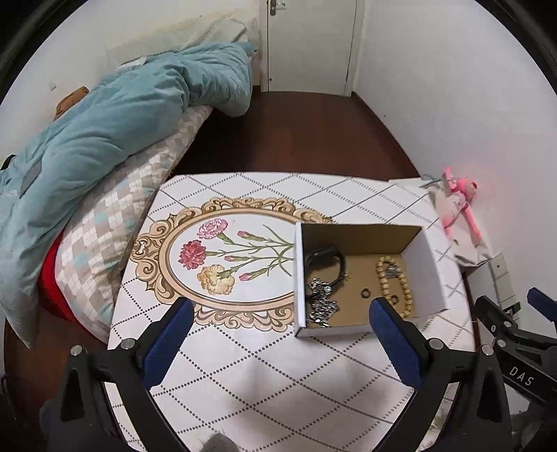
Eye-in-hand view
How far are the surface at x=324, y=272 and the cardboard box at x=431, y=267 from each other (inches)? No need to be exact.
6
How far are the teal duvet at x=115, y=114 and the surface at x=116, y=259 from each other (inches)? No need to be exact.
12
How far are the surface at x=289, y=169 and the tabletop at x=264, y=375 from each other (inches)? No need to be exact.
39
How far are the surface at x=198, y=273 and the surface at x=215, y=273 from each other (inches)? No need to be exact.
1
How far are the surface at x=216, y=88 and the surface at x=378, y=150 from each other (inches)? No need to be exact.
42
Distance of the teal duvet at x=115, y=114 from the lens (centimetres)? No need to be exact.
29
